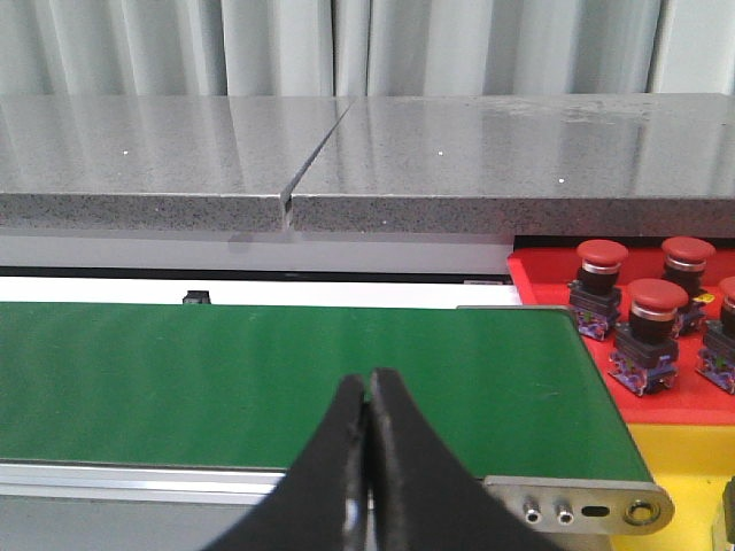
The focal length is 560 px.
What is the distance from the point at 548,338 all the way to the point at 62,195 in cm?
46.7

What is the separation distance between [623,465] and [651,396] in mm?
165

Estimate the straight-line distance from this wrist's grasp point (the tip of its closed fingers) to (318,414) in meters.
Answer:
0.180

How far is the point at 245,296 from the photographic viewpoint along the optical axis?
0.553 metres

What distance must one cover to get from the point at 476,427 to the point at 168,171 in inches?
18.16

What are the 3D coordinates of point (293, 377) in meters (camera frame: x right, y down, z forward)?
(-0.040, 0.064, 0.318)

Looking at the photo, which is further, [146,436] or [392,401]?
[146,436]

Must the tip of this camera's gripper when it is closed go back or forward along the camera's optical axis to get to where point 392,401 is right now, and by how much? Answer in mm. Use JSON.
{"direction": "back", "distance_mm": 19}

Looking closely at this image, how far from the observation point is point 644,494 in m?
0.239

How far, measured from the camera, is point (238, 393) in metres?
0.306

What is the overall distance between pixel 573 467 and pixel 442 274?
333mm

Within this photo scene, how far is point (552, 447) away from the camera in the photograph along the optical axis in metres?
0.267

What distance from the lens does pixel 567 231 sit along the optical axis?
0.526 metres

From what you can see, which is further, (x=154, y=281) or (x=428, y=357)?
(x=154, y=281)

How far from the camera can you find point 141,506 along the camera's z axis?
26.9cm

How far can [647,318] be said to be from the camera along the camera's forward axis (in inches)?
14.97

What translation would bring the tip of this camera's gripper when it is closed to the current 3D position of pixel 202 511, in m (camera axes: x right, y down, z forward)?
(-0.079, 0.085, 0.151)

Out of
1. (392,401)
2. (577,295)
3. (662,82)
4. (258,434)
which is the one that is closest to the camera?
(392,401)

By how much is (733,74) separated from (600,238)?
2.364 feet

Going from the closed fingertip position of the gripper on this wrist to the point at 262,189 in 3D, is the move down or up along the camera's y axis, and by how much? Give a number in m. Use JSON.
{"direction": "up", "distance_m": 0.102}

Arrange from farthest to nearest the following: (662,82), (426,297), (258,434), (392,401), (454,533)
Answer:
(662,82), (426,297), (258,434), (392,401), (454,533)

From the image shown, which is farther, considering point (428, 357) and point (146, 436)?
point (428, 357)

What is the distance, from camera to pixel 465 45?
107.1 centimetres

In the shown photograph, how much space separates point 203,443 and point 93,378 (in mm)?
92

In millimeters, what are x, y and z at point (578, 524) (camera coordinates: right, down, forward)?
(92, 112, 244)

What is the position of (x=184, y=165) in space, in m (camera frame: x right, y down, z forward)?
(-0.201, -0.108, 0.634)

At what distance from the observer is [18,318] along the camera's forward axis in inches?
15.02
